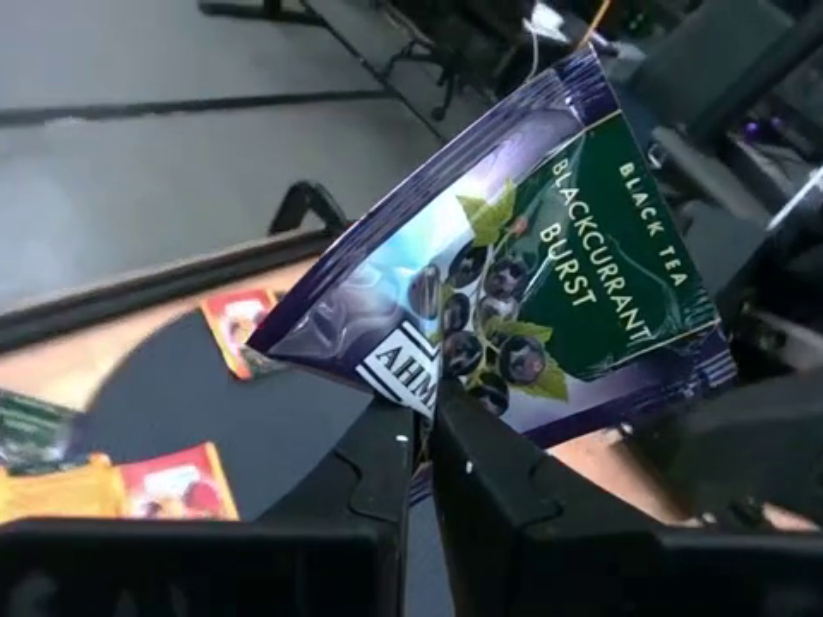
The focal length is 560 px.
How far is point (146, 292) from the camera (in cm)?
41.4
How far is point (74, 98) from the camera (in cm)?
169.2
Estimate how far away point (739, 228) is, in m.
0.160
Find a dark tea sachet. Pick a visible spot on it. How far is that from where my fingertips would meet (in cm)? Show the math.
Where the fingertips would meet: at (402, 410), depth ≈ 11.0 cm
Dark tea sachet: at (508, 281), depth ≈ 10.4 cm
Ahead = object depth - fingertip depth = 10.4 - 11.0 = -0.6 cm
Right of the fingertips ≈ 1.9 cm
Down from the fingertips ≈ -2.5 cm
Total distance = sqrt(ahead^2 + right^2 + down^2) = sqrt((-0.6)^2 + 1.9^2 + (-2.5)^2) = 3.2 cm
